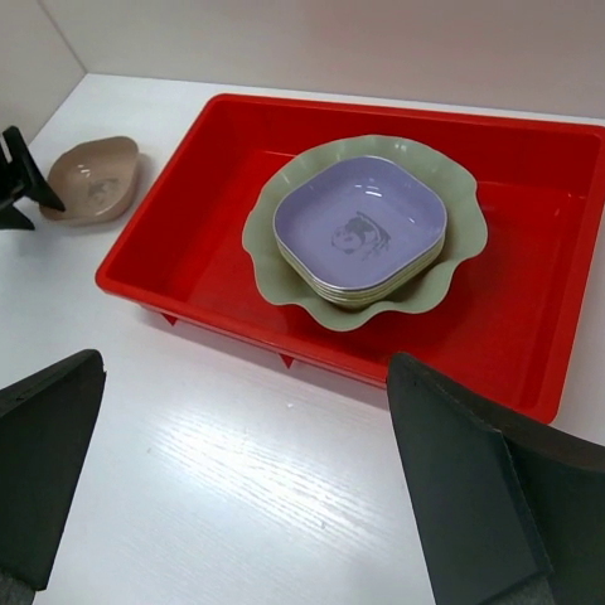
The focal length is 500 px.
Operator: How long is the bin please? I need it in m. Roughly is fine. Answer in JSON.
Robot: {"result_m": 0.43}
